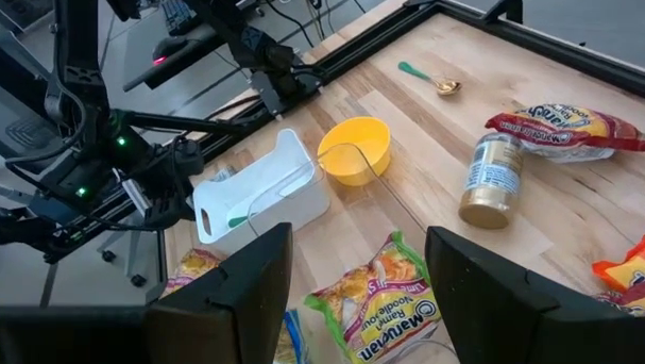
[request] From this vantage point, how far off is the surface at 438,130? (in mm)
[reply] 544 millimetres.
[request] So how far is the surface at 44,283 from the surface at 202,85? (in mm)
[reply] 1816 millimetres.
[request] depth of the surface at 173,207
(in mm)
[reply] 525 millimetres.
